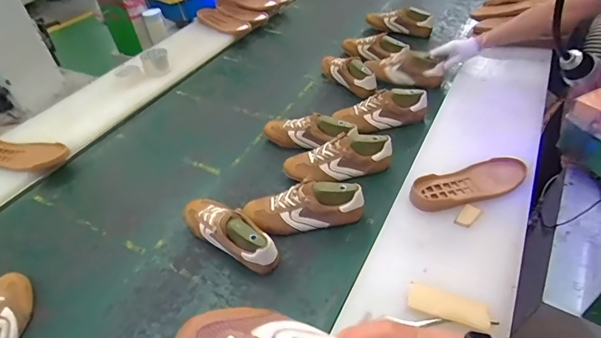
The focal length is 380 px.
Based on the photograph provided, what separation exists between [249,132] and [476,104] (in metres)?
0.694

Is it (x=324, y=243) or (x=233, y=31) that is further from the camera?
(x=233, y=31)

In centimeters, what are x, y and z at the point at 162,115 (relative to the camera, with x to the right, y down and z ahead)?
(-44.3, -17.2, 121.9)

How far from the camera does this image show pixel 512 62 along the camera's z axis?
1178 millimetres

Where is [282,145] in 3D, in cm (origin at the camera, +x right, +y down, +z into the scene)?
(-4.9, -6.6, 104.8)

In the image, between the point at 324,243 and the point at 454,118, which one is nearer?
the point at 324,243

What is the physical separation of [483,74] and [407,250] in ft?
2.286

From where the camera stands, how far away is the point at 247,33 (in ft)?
5.186

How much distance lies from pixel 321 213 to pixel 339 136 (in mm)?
223

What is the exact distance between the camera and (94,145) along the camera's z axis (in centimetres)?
108.1

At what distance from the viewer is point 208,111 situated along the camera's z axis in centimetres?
123.9

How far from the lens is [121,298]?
73.8 centimetres

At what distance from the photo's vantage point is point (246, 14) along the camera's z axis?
1.642 meters

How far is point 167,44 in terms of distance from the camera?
135.7 centimetres

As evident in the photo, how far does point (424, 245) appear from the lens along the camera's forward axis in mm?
712

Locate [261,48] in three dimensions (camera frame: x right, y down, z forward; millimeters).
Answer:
(-162, -495, 1568)

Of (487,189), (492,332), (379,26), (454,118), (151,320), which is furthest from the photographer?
(379,26)

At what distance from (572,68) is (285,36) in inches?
48.63

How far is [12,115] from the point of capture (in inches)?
48.54

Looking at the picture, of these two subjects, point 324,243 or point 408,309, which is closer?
point 408,309

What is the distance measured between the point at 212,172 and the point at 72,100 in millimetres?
590

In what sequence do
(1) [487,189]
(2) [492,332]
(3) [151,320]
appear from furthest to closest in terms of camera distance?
1. (1) [487,189]
2. (3) [151,320]
3. (2) [492,332]

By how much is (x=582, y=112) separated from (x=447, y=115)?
345 millimetres
